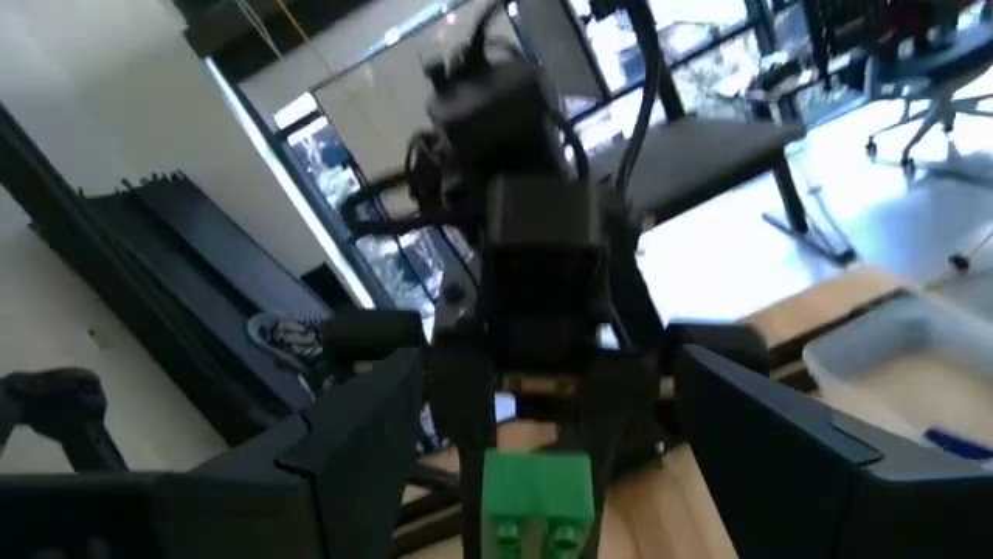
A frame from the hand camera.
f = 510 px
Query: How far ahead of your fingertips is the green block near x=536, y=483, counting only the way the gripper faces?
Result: Something like 1.8 centimeters.
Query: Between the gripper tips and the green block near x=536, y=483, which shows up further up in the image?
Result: The gripper tips are further up in the image.
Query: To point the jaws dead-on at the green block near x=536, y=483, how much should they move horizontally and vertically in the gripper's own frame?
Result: It's 0.2 centimeters left and 4.8 centimeters down in the gripper's frame.
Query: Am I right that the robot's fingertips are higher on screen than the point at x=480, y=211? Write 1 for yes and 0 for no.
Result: 0.
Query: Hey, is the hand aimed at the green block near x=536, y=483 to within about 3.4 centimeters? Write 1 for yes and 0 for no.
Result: 0
